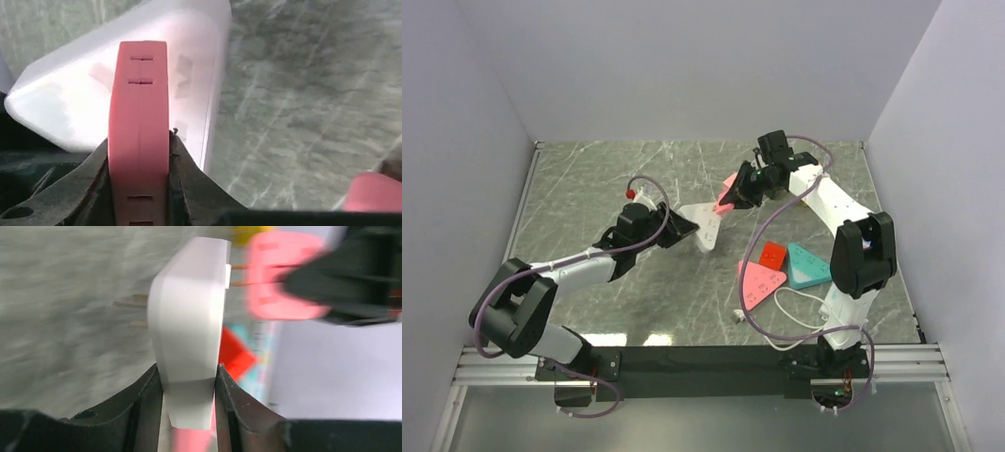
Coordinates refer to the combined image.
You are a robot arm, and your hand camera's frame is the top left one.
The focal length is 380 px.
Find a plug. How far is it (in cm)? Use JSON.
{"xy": [139, 125], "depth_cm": 10.8}
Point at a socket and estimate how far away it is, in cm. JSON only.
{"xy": [73, 81], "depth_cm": 18.8}
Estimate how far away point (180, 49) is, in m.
0.162
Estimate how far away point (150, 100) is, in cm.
11.4
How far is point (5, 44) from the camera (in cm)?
66.3
